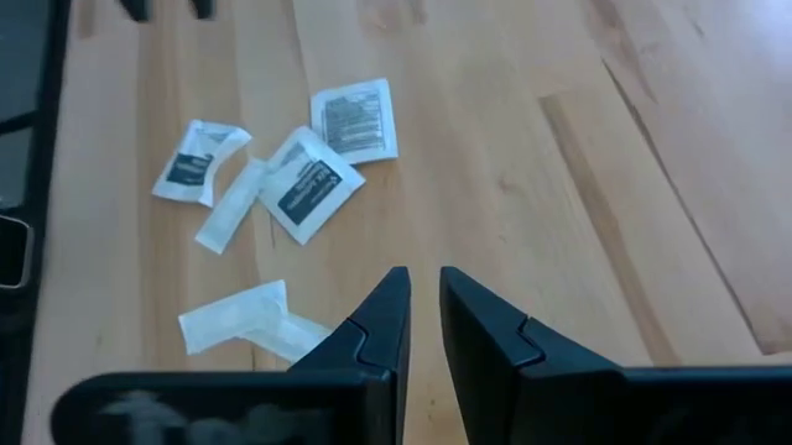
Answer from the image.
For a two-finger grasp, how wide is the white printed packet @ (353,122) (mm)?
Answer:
48
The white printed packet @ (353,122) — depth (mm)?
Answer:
244
